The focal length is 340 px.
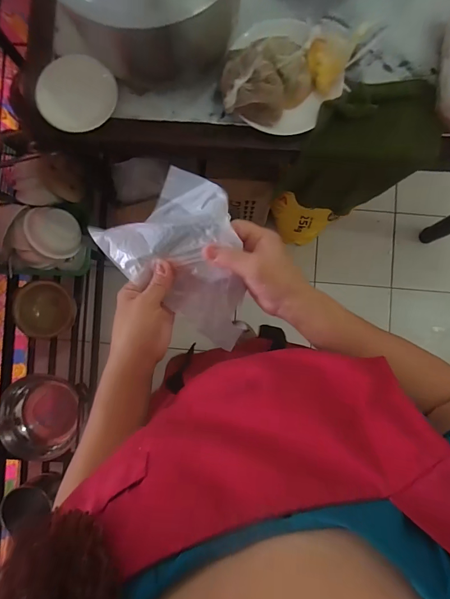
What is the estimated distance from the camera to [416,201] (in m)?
1.438

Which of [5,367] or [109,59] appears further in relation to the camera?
[5,367]

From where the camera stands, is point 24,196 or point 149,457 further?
point 24,196

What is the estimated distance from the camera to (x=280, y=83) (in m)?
0.630

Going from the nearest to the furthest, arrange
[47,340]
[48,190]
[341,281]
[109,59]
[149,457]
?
[149,457] < [109,59] < [48,190] < [47,340] < [341,281]

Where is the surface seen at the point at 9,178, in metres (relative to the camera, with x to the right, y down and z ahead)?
(-0.680, -0.381, 1.092)

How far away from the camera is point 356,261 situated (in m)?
1.356

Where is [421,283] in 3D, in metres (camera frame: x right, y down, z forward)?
(0.773, -0.062, 1.337)

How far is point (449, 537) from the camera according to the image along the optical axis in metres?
0.142

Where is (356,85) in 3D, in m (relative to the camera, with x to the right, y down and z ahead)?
(0.251, -0.409, 0.659)

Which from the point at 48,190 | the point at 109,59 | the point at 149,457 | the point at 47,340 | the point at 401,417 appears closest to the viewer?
the point at 401,417

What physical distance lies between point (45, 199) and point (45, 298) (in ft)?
1.024

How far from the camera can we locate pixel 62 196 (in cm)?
104.5

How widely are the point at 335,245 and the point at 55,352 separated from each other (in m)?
1.109

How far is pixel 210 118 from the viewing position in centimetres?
66.8

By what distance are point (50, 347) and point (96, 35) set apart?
92.2 centimetres

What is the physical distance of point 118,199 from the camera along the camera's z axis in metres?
0.970

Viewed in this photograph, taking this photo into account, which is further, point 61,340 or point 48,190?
point 61,340

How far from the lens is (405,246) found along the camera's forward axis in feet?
4.397

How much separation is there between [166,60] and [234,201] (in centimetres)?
42.9

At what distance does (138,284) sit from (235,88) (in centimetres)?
41.4

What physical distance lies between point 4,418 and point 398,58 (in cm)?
140.8

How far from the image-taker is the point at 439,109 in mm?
648
